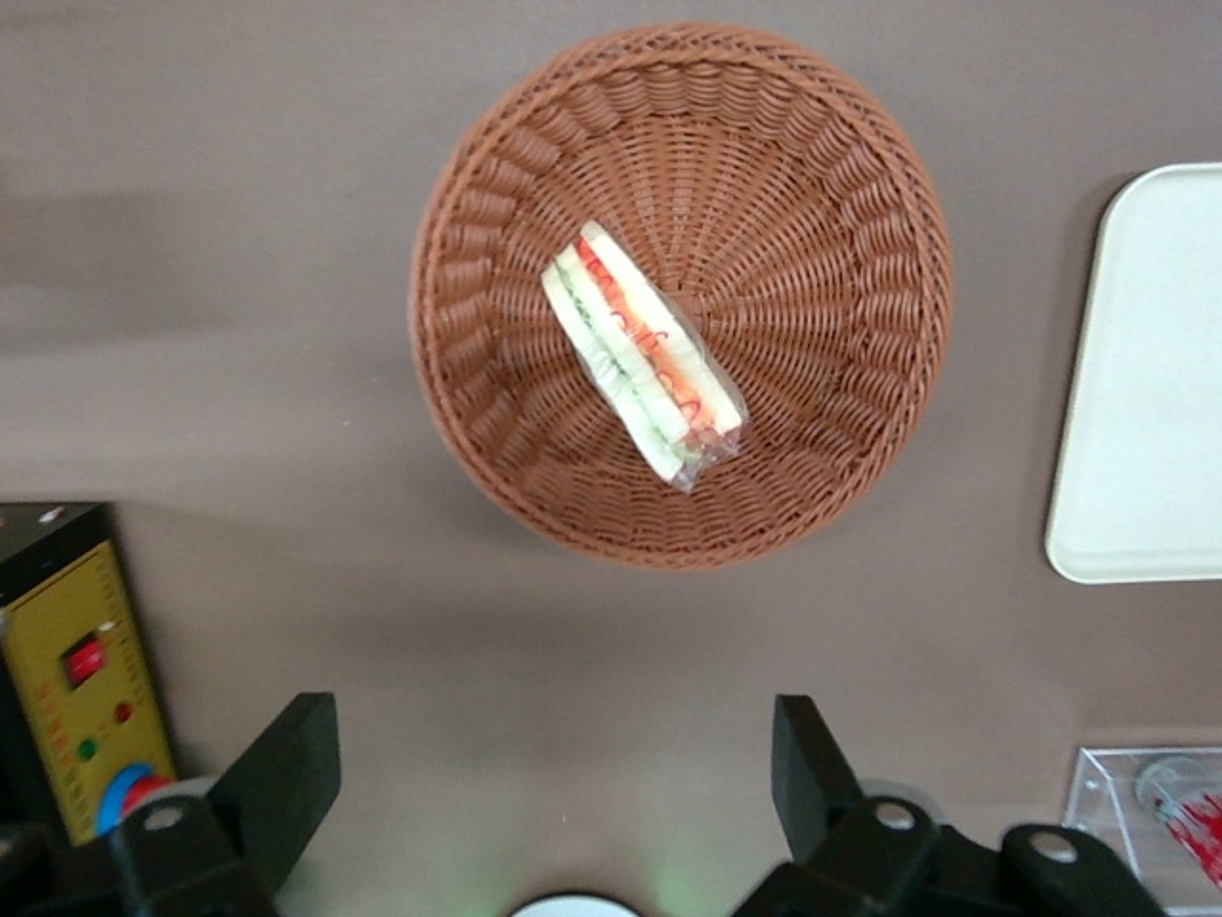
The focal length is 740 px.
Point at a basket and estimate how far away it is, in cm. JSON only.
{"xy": [802, 232], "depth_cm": 42.2}
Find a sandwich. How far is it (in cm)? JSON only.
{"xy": [644, 354], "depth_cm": 36.8}
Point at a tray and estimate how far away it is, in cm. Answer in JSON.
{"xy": [1146, 383], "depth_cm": 46.4}
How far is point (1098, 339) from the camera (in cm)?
45.5
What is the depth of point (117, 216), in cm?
43.9
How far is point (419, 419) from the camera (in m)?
0.480
